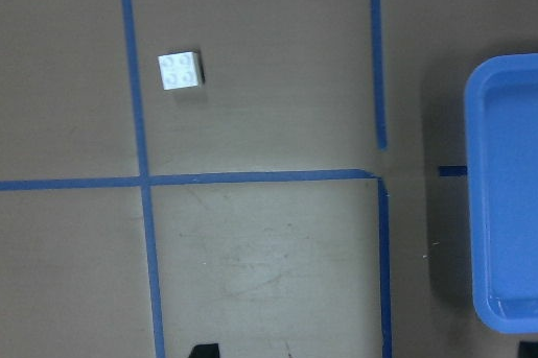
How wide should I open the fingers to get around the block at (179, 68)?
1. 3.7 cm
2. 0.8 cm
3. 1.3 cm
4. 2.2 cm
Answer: 1
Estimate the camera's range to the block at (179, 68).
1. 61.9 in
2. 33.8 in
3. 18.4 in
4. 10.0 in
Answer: 3
